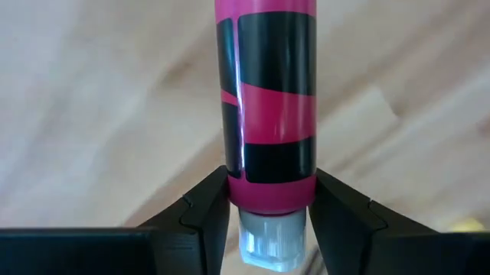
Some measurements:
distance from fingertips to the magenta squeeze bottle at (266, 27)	6.4 cm
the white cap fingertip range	2.8 cm
